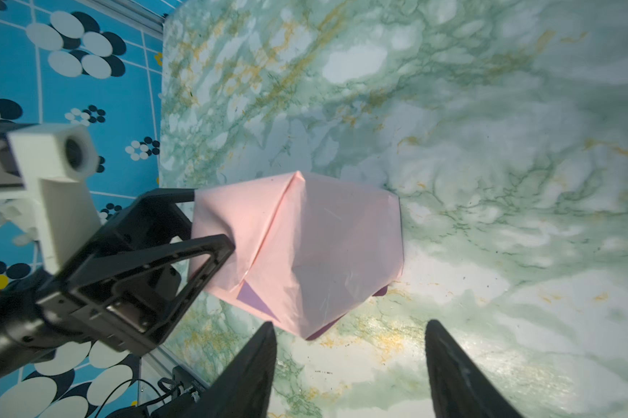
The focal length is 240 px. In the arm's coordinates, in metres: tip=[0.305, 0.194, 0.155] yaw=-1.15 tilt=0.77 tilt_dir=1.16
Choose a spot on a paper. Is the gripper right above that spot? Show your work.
Paper: at (314, 229)
Going straight down, the gripper lands at: (437, 265)
Offset right in the image ≈ -0.044 m
Offset up in the image ≈ 0.035 m
Image right, in the arm's axes = (cos(yaw), sin(yaw)) = (cos(-1.15), sin(-1.15)) = (0.408, -0.913)
Image up, in the arm's axes = (-sin(yaw), cos(yaw)) = (0.913, 0.408)
Move = offset right × image right + offset up × image up = -0.044 × (0.408, -0.913) + 0.035 × (0.913, 0.408) = (0.014, 0.054) m
New position = tip + move = (0.305, 0.194) + (0.014, 0.054) = (0.319, 0.248) m
Length of the move = √(0.014² + 0.054²) = 0.056 m
Lined up (within 0.02 m)? 0.056 ≥ 0.02, so no
